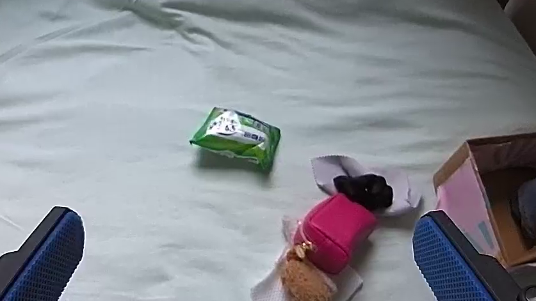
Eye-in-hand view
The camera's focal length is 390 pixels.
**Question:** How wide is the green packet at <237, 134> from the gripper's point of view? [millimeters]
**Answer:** My estimate is 56mm.

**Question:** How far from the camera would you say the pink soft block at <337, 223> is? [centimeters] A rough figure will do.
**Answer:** It's 40cm away.

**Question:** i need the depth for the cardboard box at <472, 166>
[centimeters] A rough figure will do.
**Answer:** Roughly 42cm.

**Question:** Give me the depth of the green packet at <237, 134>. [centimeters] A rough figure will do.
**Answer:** It's roughly 48cm from the lens.

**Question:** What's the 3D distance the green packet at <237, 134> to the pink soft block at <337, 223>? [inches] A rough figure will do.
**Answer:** Best guess: 6in.

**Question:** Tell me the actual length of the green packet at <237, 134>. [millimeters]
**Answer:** It's 98mm long.

